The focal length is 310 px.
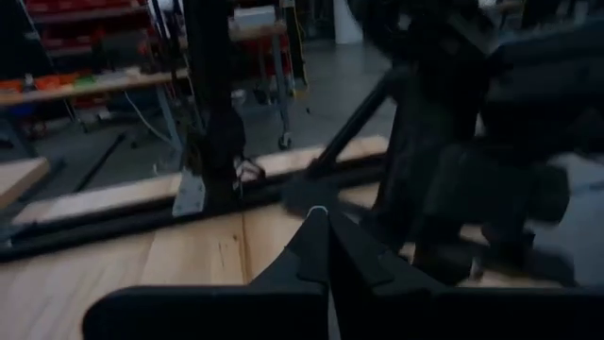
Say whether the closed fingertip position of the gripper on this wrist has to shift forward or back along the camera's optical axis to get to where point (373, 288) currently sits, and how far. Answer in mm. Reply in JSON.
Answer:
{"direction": "back", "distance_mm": 51}

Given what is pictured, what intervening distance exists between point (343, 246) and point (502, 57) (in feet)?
0.560

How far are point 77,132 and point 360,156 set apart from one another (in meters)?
4.386

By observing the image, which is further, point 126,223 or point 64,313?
point 126,223

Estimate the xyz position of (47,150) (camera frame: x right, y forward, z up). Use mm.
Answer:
(-2864, 3371, 247)

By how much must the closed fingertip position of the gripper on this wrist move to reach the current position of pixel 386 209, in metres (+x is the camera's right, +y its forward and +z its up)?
(0.042, 0.084, -0.004)

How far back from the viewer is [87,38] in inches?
137.10

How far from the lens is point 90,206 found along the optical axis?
1.879 feet

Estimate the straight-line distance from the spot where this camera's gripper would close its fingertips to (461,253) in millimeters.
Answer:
114

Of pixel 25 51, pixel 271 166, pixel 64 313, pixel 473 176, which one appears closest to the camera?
pixel 473 176

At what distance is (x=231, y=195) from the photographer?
1.647 feet

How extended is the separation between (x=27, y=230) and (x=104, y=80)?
2281mm

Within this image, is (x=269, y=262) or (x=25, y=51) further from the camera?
(x=25, y=51)

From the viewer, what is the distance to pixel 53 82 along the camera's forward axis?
7.746 ft

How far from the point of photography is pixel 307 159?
647 millimetres

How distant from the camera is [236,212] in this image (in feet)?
1.687

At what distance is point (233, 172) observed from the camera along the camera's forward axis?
0.495 metres

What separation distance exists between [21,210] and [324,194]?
696 millimetres

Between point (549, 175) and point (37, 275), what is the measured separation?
0.595m

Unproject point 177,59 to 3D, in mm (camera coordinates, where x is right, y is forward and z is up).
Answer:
(-980, 2356, 874)

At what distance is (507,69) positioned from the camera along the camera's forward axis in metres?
0.176

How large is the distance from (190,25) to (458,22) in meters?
0.304

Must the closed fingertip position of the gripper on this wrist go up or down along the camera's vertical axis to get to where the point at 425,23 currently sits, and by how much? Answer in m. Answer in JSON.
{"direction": "up", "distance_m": 0.111}

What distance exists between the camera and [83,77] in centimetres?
242.3

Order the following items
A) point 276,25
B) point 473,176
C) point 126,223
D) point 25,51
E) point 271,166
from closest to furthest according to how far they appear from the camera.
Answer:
point 473,176 < point 126,223 < point 271,166 < point 276,25 < point 25,51

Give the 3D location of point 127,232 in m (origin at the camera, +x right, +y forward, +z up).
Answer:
(-0.284, 0.488, -0.097)

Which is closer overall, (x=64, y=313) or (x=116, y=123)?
(x=64, y=313)
